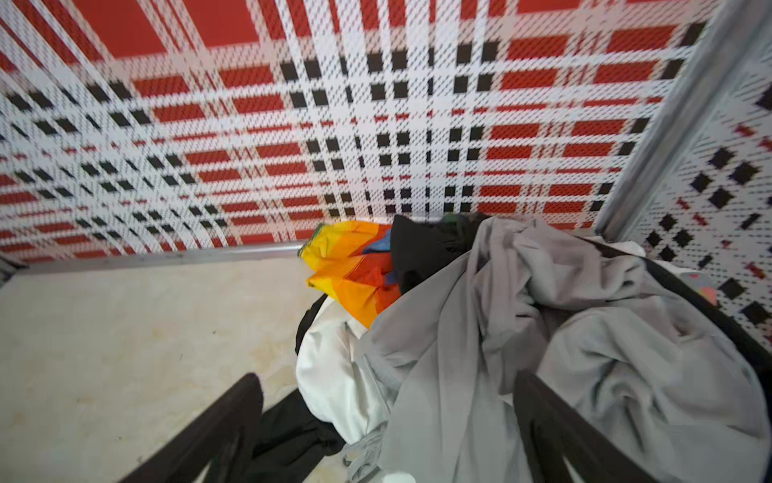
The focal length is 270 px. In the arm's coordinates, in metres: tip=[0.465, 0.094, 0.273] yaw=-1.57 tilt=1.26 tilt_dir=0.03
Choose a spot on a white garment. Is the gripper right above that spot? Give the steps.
White garment: pixel (334, 376)
Going straight down, the gripper lands at: (405, 471)
Gap right in the image ≈ -0.071 m
Gap up in the image ≈ 0.074 m
Image right, in the arm's axes = (cos(yaw), sin(yaw)) = (cos(-1.57), sin(-1.57)) = (0.001, -1.000)
Image up, in the arm's axes = (-sin(yaw), cos(yaw)) = (1.000, 0.001)
Move = gap right × image right + gap up × image up = -0.071 × (0.001, -1.000) + 0.074 × (1.000, 0.001) = (0.074, 0.071) m
Goal = tip + move = (0.465, 0.094) + (0.074, 0.071) = (0.539, 0.165) m
Length of the move = √(0.074² + 0.071²) = 0.103 m
Lined up (within 0.02 m)? 0.103 ≥ 0.02, so no
